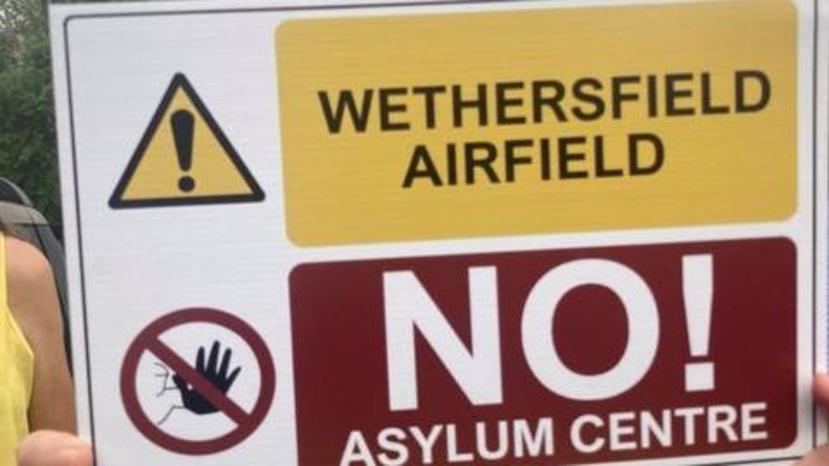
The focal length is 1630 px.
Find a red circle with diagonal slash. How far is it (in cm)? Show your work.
Location: (197, 380)
Edges: (125, 356), (270, 406)
Size in pixels = sqrt((270 - 125)^2 + (406 - 356)^2) = 153 px
True size: about 8.2 cm
Depth = focal length * true size / size in pixels = 1630 * 8.2 / 153 = 87.4 cm
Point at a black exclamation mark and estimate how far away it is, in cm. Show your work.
Location: (183, 147)
Edges: (182, 111), (187, 192)
Size in pixels = sqrt((187 - 182)^2 + (192 - 111)^2) = 81 px
True size: about 4.3 cm
Depth = focal length * true size / size in pixels = 1630 * 4.3 / 81 = 86.5 cm
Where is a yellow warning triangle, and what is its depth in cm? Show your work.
Location: (183, 159)
Edges: (130, 161), (240, 159)
Size in pixels = sqrt((240 - 130)^2 + (161 - 159)^2) = 110 px
True size: about 5.9 cm
Depth = focal length * true size / size in pixels = 1630 * 5.9 / 110 = 87.4 cm
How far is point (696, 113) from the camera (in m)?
0.889
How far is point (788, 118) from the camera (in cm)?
89.7
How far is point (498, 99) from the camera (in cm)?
88.0
